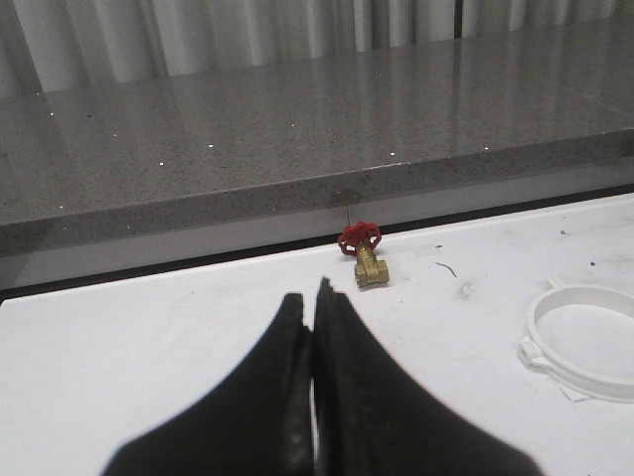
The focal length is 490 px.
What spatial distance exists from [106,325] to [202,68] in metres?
0.74

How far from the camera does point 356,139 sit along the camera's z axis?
0.66m

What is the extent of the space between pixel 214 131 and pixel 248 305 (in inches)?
12.91

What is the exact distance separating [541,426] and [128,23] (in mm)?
1055

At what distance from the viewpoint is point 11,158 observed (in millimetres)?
724

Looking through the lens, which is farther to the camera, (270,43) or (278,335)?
(270,43)

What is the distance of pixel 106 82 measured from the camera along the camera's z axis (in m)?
1.10

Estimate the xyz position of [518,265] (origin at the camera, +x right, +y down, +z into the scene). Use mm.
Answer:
(223, 31, 544)

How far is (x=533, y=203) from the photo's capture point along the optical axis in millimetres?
638

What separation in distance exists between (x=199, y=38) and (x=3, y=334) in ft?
2.51

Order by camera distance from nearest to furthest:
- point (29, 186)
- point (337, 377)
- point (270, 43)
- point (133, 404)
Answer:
point (337, 377), point (133, 404), point (29, 186), point (270, 43)

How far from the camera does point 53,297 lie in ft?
1.90

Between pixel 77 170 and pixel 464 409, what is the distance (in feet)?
1.84

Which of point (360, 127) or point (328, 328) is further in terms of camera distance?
point (360, 127)

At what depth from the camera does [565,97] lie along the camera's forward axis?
0.71 metres

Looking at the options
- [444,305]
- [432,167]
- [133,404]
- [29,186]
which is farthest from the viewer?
[29,186]

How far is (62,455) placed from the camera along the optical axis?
0.40m

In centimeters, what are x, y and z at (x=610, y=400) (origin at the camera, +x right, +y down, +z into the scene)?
(22.8, 12.6, 38.7)

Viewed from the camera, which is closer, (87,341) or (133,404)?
(133,404)

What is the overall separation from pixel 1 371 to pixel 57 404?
0.09 metres

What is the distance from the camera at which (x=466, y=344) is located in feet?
1.49

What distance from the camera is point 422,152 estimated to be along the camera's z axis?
0.60m

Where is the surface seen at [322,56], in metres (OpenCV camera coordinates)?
(0.013, -0.420, 1.112)
